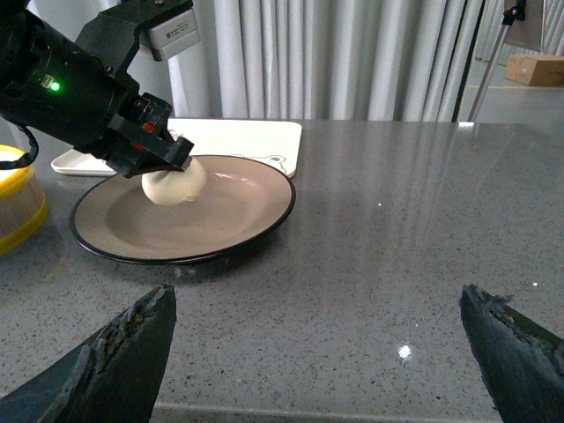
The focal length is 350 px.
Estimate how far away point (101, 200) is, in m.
0.37
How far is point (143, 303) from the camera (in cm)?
8.7
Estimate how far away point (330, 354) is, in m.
0.26
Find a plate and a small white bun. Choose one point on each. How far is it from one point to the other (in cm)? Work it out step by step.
Plate: pixel (248, 197), depth: about 41.1 cm
Small white bun: pixel (167, 189), depth: about 35.1 cm
Gap in the image plane: about 7.5 cm
Depth gap = 41.1 - 35.1 = 6.0 cm
Total distance = sqrt(gap in the image plane^2 + depth gap^2) = sqrt(7.5^2 + 6.0^2) = 9.6 cm
